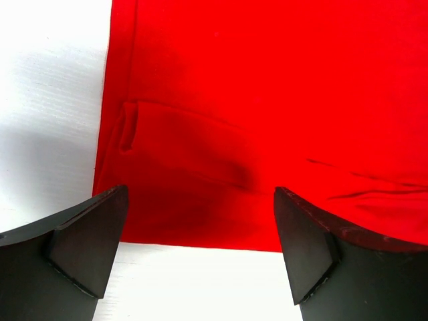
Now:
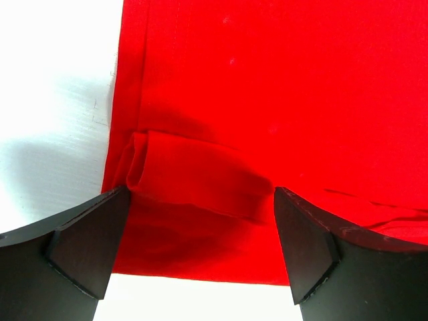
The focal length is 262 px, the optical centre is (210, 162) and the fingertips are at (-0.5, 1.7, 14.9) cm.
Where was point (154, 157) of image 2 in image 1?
[144, 126]
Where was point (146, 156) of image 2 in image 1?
[136, 125]
